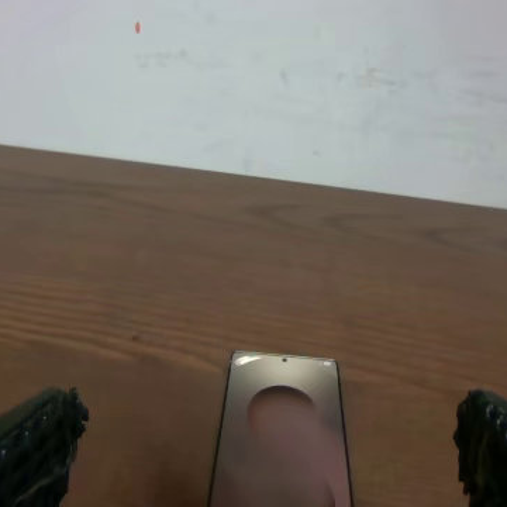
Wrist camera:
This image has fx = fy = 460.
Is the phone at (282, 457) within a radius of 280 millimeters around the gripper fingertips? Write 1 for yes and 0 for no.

1

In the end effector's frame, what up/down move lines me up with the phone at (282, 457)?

152 millimeters down

